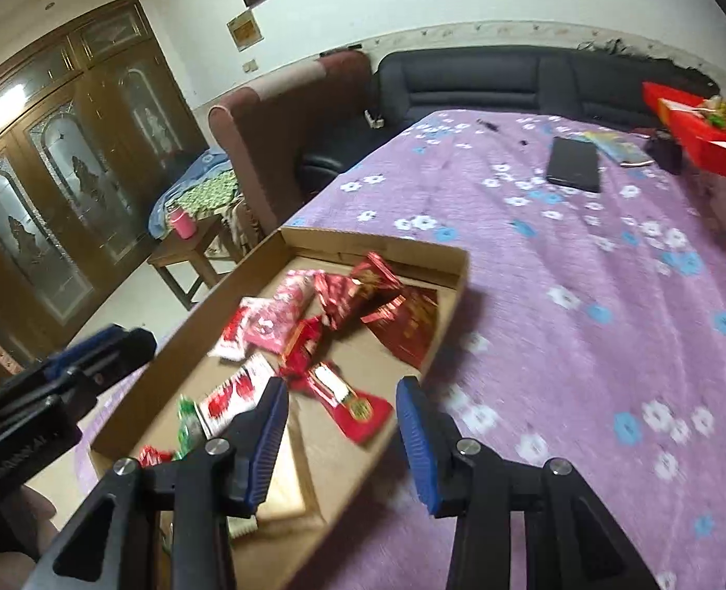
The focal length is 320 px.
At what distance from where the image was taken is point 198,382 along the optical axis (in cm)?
25.4

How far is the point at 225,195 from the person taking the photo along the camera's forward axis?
1623 millimetres

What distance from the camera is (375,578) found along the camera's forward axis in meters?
0.125

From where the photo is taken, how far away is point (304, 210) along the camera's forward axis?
0.422m

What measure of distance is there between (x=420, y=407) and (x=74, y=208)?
3226 millimetres

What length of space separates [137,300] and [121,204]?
3.446 ft

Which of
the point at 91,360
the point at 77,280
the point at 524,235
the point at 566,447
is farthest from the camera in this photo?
the point at 77,280

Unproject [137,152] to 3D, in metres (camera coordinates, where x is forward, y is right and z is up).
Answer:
(2.265, -2.103, 1.388)

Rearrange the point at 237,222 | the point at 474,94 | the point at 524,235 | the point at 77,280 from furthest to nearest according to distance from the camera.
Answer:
the point at 77,280 > the point at 237,222 > the point at 474,94 > the point at 524,235

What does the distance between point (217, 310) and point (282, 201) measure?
1.223 meters

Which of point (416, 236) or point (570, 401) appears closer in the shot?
point (570, 401)

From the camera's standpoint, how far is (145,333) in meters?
0.128

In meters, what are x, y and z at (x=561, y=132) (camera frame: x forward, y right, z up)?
(0.428, 0.352, 0.283)

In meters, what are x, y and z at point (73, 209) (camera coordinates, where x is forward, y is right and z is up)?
(1.888, -2.538, 0.787)

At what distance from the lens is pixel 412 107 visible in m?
1.376

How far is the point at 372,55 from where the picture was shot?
4.904 feet

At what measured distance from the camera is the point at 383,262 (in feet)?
0.896

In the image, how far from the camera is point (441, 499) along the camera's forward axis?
0.063m

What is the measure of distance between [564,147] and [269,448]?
20.85 inches

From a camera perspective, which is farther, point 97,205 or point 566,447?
point 97,205

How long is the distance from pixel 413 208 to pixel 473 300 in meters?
0.153

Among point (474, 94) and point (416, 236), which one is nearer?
point (416, 236)

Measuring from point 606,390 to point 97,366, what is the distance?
0.947 ft
